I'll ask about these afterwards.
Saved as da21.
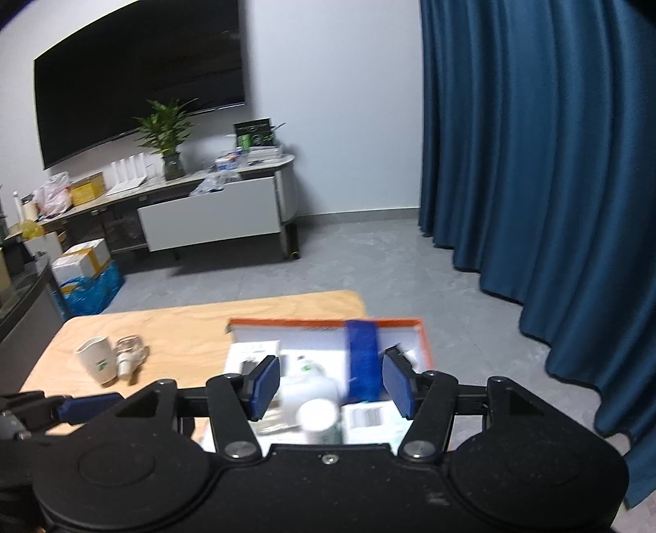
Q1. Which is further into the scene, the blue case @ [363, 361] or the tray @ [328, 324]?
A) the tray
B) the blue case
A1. A)

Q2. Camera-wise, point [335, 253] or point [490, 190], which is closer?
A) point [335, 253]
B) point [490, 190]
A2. B)

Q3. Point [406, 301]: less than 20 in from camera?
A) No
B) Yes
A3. A)

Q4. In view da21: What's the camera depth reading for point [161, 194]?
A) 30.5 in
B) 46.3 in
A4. B)

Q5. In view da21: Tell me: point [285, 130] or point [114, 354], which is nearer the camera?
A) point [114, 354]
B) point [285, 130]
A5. A)

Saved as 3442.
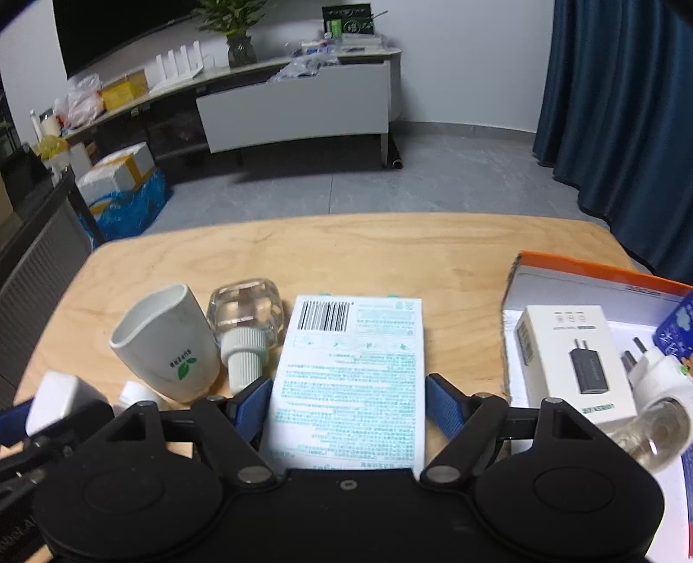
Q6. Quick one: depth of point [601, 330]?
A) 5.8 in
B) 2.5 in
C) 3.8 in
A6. A)

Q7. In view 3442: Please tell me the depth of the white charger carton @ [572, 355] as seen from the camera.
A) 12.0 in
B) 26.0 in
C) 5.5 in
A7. C)

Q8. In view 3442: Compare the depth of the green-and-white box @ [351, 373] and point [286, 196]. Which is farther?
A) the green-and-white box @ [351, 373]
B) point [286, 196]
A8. B)

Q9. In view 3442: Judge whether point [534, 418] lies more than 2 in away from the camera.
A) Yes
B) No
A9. A)

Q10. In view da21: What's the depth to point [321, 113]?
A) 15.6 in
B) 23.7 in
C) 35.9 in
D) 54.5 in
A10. D)

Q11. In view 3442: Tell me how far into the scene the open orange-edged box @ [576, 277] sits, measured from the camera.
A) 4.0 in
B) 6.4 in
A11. B)

